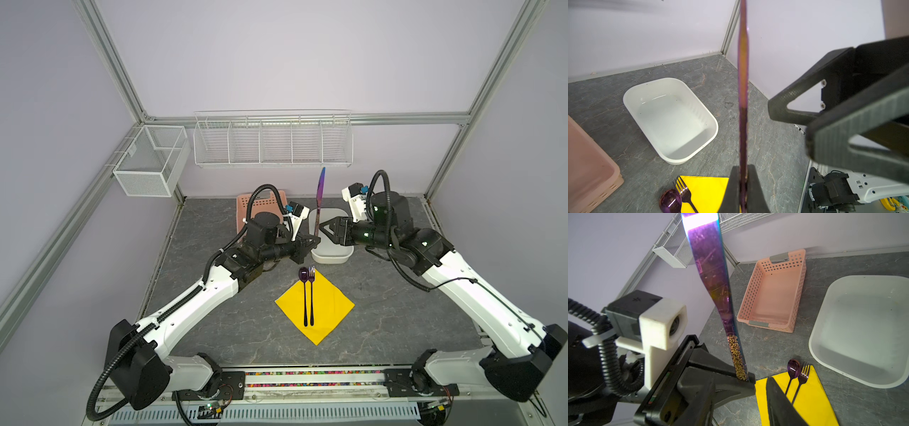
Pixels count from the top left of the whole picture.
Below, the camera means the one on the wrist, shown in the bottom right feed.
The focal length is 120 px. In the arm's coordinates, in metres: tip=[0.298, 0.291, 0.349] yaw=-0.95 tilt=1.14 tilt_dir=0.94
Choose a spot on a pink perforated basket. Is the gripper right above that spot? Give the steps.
Pink perforated basket: pixel (798, 286)
Spot straight below the gripper: (807, 392)
Gap right in the picture ≈ 0.065 m (measured parallel to the ground, though from here the point appears left of the landing spot)
Gap up in the picture ≈ 0.282 m
Picture right, in the arm's axes = (cos(yaw), sin(yaw)) = (cos(-0.95), sin(-0.95)) = (0.582, -0.813)
Picture up, in the arm's axes = (-sin(yaw), cos(yaw)) = (0.813, 0.582)
Move = gap right · picture right + gap up · picture up = 0.065 · (0.582, -0.813) + 0.282 · (0.813, 0.582) = (0.267, 0.111) m
Target = tip + move = (0.298, 0.291) + (0.267, 0.111) = (0.565, 0.402) m
Distance to move = √(0.267² + 0.111²) = 0.289 m
Lined up (within 0.02 m)? 0.289 ≥ 0.02, so no
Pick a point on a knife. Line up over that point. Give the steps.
Knife: pixel (710, 268)
Spot straight below the gripper: (807, 392)
Gap right in the picture ≈ 0.020 m (measured parallel to the ground, though from here the point appears left of the landing spot)
Gap up in the picture ≈ 0.052 m
Picture right, in the arm's axes = (cos(yaw), sin(yaw)) = (cos(-0.95), sin(-0.95)) = (0.582, -0.813)
Picture up, in the arm's axes = (-sin(yaw), cos(yaw)) = (0.813, 0.582)
Move = gap right · picture right + gap up · picture up = 0.020 · (0.582, -0.813) + 0.052 · (0.813, 0.582) = (0.054, 0.014) m
Target = tip + move = (0.298, 0.291) + (0.054, 0.014) = (0.352, 0.305) m
Distance to move = √(0.054² + 0.014²) = 0.056 m
Lined up to begin with (within 0.02 m)? 0.056 ≥ 0.02, so no
